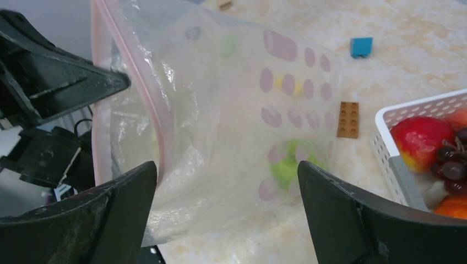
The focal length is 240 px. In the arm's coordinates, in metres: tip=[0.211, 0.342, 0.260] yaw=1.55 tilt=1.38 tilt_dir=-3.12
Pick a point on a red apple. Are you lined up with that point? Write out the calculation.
Red apple: at (421, 132)
Spot straight below the gripper: (264, 224)
Error right in the image ≈ 0.208 m
Error up in the image ≈ 0.090 m
Image right, in the arm's axes = (cos(yaw), sin(yaw)) = (cos(1.55), sin(1.55)) = (0.021, 1.000)
Image up, in the arm's axes = (-sin(yaw), cos(yaw)) = (-1.000, 0.021)
Move = error right × image right + error up × image up = 0.208 × (0.021, 1.000) + 0.090 × (-1.000, 0.021) = (-0.086, 0.210) m
Goal = tip + move = (0.211, 0.342) + (-0.086, 0.210) = (0.125, 0.552) m
Length of the move = √((-0.086)² + 0.210²) = 0.227 m
Lined up (within 0.02 m)? 0.227 ≥ 0.02, so no
